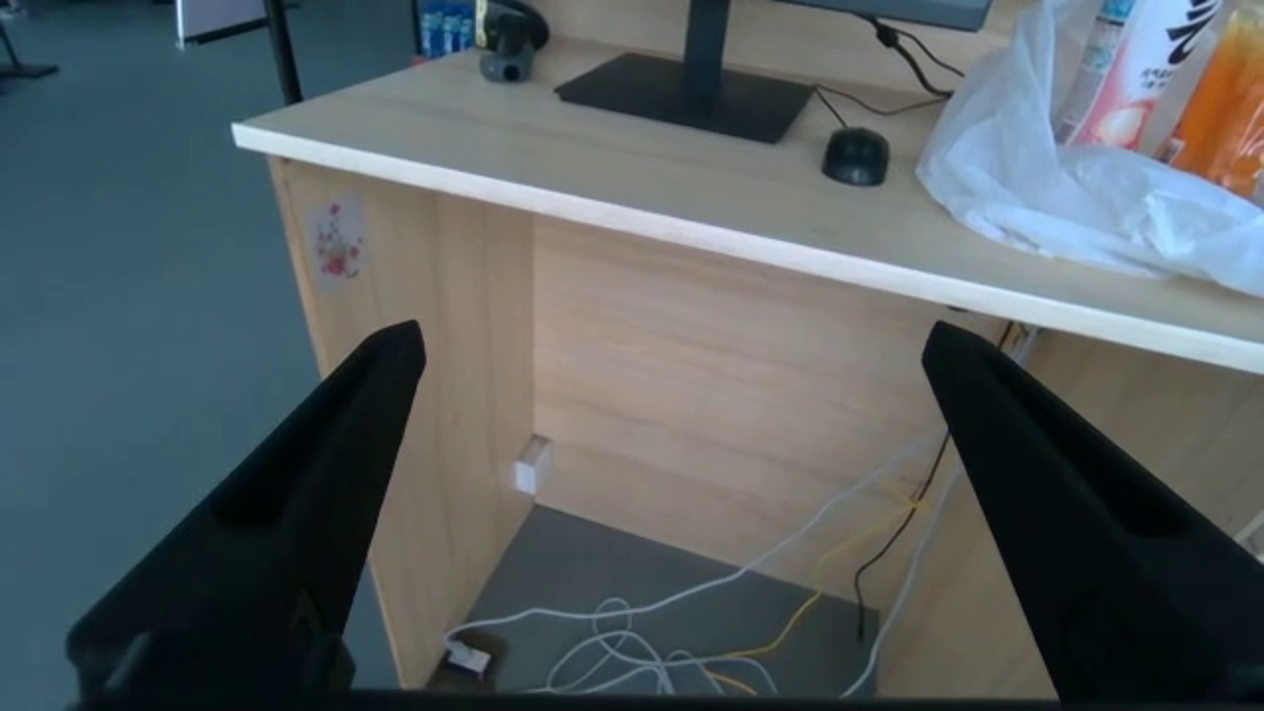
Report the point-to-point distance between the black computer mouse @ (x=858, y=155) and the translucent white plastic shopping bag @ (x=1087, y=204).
0.169 m.

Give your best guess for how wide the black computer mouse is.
0.051 m.

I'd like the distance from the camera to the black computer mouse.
0.533 m.

